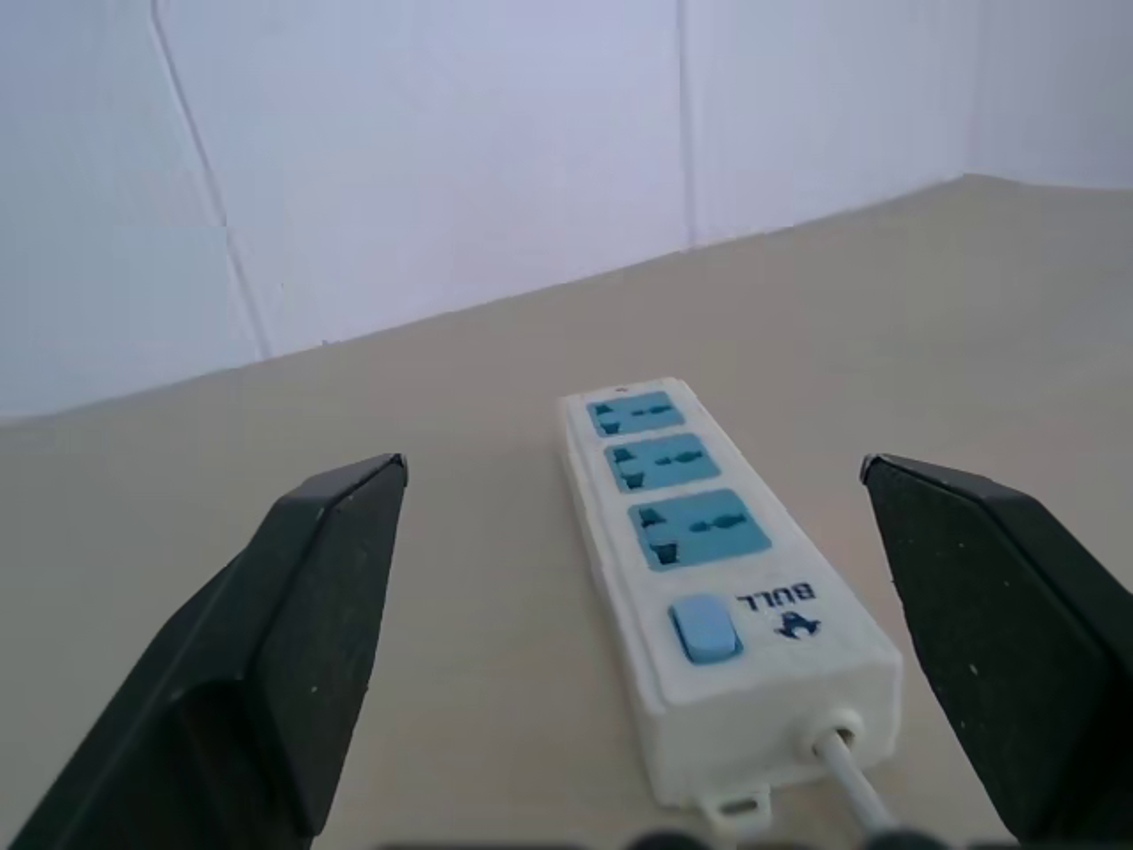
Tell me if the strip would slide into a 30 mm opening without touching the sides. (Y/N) N
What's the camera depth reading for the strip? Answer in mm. ~181 mm
